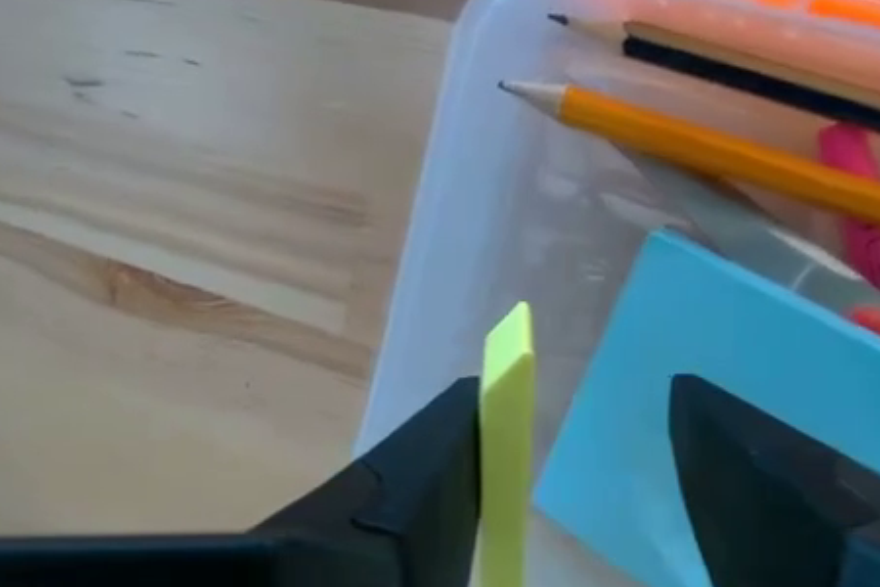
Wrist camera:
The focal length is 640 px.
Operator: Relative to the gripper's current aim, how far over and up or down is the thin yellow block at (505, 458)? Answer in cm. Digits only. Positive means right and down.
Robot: [-1.3, +0.1]
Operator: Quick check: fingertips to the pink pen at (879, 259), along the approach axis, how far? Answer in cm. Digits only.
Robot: 2.4
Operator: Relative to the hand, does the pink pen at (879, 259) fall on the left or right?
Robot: right
